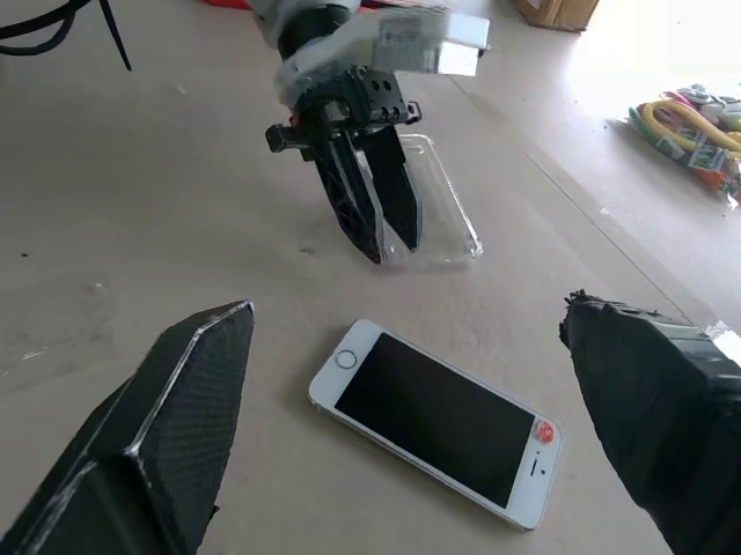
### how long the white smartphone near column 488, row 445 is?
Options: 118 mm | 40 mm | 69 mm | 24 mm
118 mm

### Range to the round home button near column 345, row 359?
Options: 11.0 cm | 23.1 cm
23.1 cm

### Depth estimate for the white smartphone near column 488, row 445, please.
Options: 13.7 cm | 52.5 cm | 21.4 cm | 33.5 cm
21.4 cm

